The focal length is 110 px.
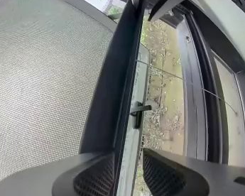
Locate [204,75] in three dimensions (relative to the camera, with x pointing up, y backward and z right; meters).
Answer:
(0.061, -0.231, 0.210)

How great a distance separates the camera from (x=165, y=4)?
0.15m

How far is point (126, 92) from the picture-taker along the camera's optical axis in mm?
117

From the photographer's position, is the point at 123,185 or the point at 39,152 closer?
the point at 39,152

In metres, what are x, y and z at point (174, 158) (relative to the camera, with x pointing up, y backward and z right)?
(-0.046, -0.069, 0.039)

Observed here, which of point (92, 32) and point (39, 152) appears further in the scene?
point (92, 32)

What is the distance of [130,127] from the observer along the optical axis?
1.490 feet

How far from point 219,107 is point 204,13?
478mm

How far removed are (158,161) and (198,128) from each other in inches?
8.35

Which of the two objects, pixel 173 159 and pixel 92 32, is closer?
pixel 173 159

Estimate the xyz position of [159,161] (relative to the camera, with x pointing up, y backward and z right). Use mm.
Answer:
(-50, -75, 29)

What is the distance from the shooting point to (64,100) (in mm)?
325

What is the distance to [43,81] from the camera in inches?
11.52

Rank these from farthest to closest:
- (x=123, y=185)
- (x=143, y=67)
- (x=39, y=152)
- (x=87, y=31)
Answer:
1. (x=143, y=67)
2. (x=87, y=31)
3. (x=123, y=185)
4. (x=39, y=152)

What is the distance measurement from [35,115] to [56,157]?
13.8cm

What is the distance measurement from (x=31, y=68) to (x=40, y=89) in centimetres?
7.3

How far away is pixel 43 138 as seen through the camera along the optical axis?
26.6 centimetres

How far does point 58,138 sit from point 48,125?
0.05 metres

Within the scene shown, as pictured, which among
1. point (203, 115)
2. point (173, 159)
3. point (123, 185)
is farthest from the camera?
point (123, 185)

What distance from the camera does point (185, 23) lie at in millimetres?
339

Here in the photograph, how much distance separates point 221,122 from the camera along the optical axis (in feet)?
0.56

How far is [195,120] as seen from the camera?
0.806 ft

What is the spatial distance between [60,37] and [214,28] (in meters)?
0.71
